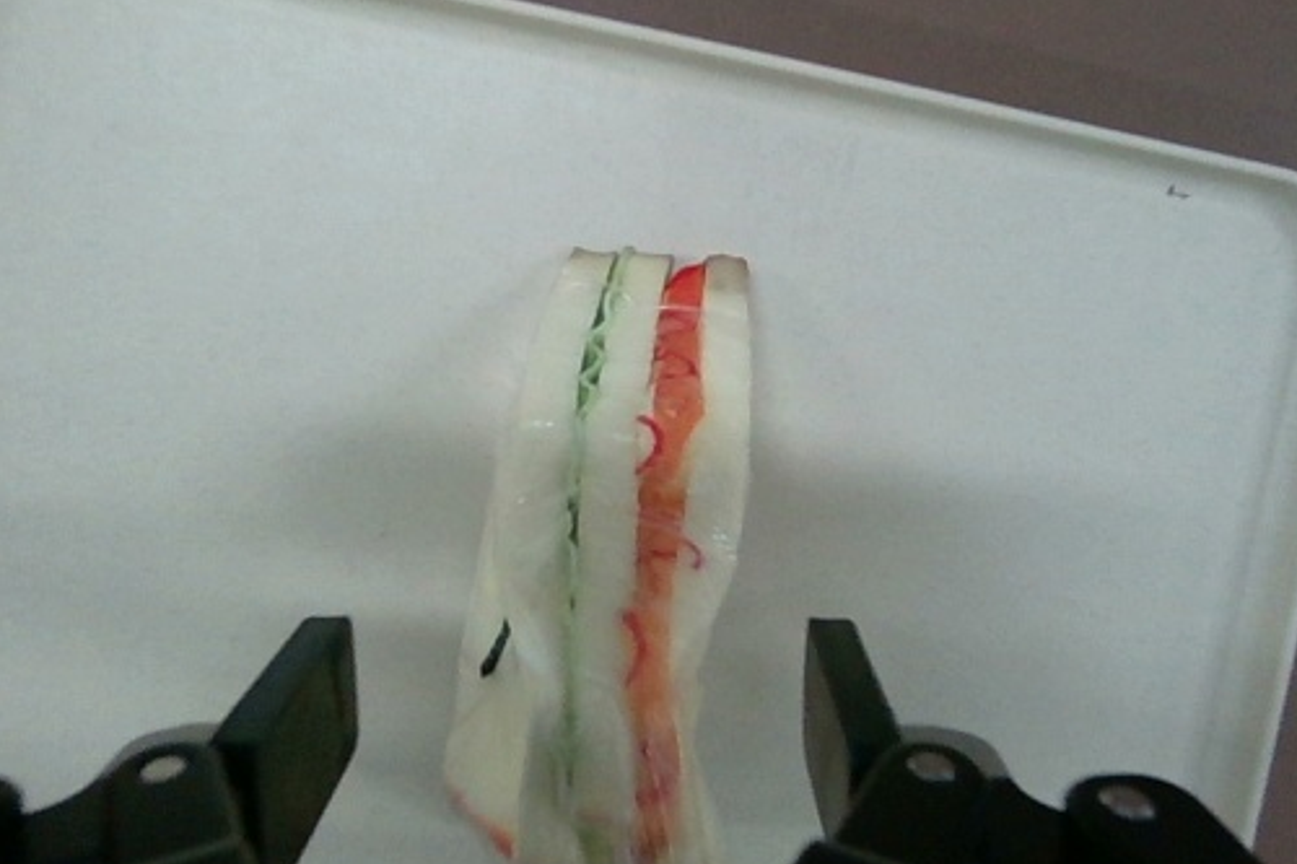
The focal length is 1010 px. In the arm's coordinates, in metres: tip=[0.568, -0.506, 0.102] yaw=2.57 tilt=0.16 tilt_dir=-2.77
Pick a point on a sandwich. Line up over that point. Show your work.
Sandwich: at (616, 577)
Going straight down, the gripper lands at: (581, 593)
Error right in the image ≈ 0.006 m
Error up in the image ≈ 0.003 m
Image right, in the arm's axes = (cos(yaw), sin(yaw)) = (cos(2.57), sin(2.57)) = (-0.841, 0.541)
Image up, in the arm's axes = (-sin(yaw), cos(yaw)) = (-0.541, -0.841)
Move = error right × image right + error up × image up = 0.006 × (-0.841, 0.541) + 0.003 × (-0.541, -0.841) = (-0.007, 0.001) m
Target = tip + move = (0.568, -0.506) + (-0.007, 0.001) = (0.561, -0.505) m
Distance to move = √((-0.007)² + 0.001²) = 0.007 m
Lined up before moving (within 0.02 m)? 0.007 < 0.02, so yes
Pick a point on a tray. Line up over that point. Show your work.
Tray: at (138, 265)
Going straight down, the gripper lands at: (581, 593)
Error right in the image ≈ -0.107 m
Error up in the image ≈ 0.068 m
Image right, in the arm's axes = (cos(yaw), sin(yaw)) = (cos(2.57), sin(2.57)) = (-0.841, 0.541)
Image up, in the arm's axes = (-sin(yaw), cos(yaw)) = (-0.541, -0.841)
Move = error right × image right + error up × image up = -0.107 × (-0.841, 0.541) + 0.068 × (-0.541, -0.841) = (0.053, -0.115) m
Target = tip + move = (0.568, -0.506) + (0.053, -0.115) = (0.621, -0.621) m
Distance to move = √(0.053² + (-0.115)²) = 0.127 m
Lined up before moving (within 0.02 m)? 0.127 ≥ 0.02, so no
